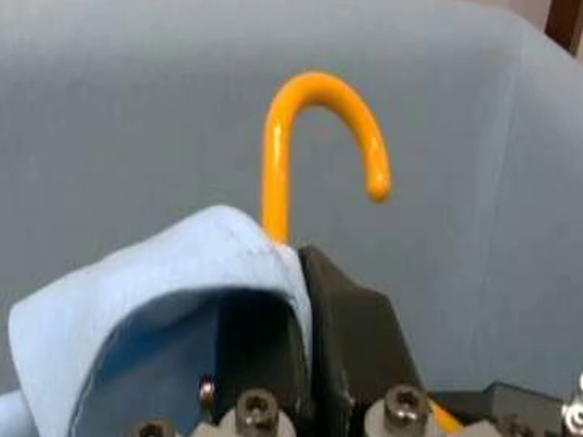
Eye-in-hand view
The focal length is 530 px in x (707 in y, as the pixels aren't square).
> From this vantage point, how far off is the spot at <517, 72>? [millimeters]
659
> From this vantage point, how far off is the spot at <138, 196>? [millimeters]
462
> From this vantage point, how far off is the spot at <527, 188>? [millimeters]
654
> From this vantage point, how far off is the spot at <242, 324>? [millimeters]
113
> From this vantage point, how far off is the spot at <455, 33>? [millimeters]
628
> From this vantage point, how far off is the spot at <395, 436>? [millimeters]
90
> How far is the spot at <434, 235> from where the picture was taken? [millimeters]
659
